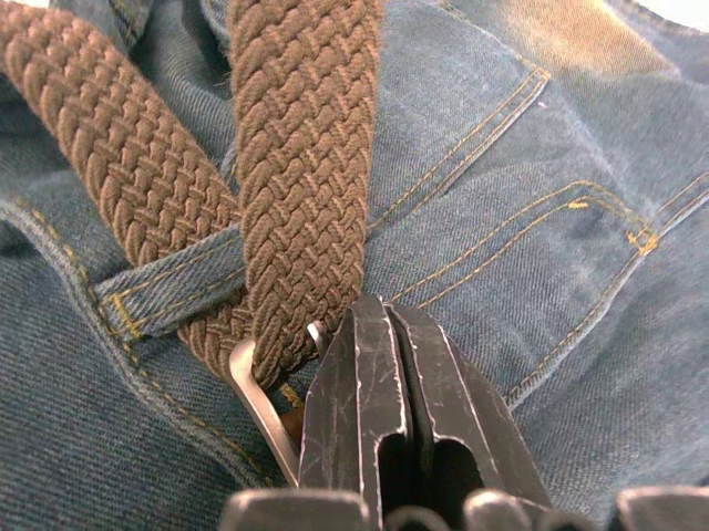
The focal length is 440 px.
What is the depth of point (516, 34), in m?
0.228
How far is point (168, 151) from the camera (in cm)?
9.4
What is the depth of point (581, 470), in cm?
10.7
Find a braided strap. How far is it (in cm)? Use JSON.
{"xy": [304, 54], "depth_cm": 8.0}
